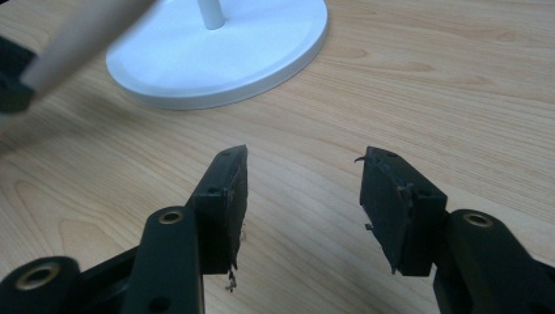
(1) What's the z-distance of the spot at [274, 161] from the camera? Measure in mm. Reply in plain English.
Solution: The camera is separated from the spot at [274, 161] by 176 millimeters.
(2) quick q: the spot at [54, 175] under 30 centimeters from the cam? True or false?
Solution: true
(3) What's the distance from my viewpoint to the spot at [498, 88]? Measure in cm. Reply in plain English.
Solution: Seen from the camera, the spot at [498, 88] lies at a depth of 18.8 centimeters.
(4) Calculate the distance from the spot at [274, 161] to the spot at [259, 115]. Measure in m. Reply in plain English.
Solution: The segment joining the spot at [274, 161] and the spot at [259, 115] has a length of 0.043 meters.
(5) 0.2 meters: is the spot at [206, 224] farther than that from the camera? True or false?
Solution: false
